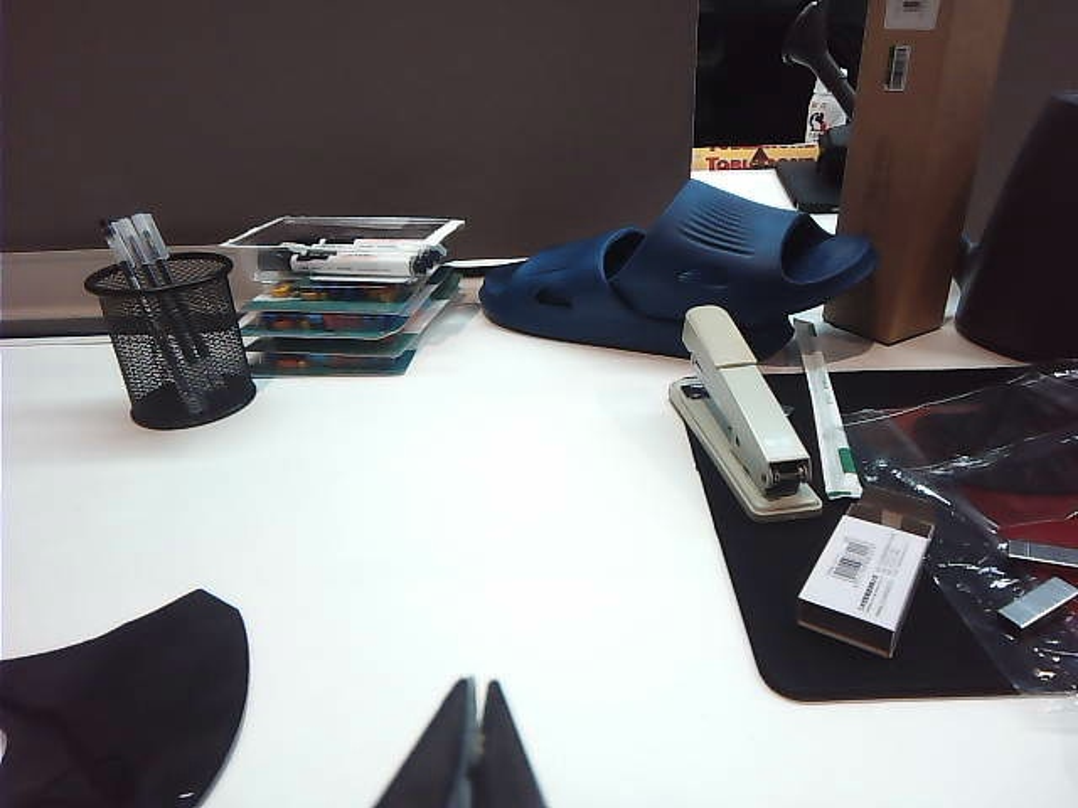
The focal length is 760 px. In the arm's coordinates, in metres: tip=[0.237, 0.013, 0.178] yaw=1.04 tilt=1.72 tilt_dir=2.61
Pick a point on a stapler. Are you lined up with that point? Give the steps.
Stapler: pixel (741, 413)
Where the gripper would land if lowered vertically: below the picture
Offset right in the picture ≈ 0.099 m
Offset up in the picture ≈ 0.301 m
Picture right, in the arm's axes = (cos(yaw), sin(yaw)) = (cos(1.04), sin(1.04)) = (0.506, 0.862)
Picture up, in the arm's axes = (-sin(yaw), cos(yaw)) = (-0.862, 0.506)
Move = offset right · picture right + offset up · picture up = 0.099 · (0.506, 0.862) + 0.301 · (-0.862, 0.506) = (-0.209, 0.238) m
Goal = tip + move = (0.237, 0.013) + (-0.209, 0.238) = (0.028, 0.251) m
Length of the move = √((-0.209)² + 0.238²) = 0.317 m
Lined up (within 0.02 m)? 0.317 ≥ 0.02, so no
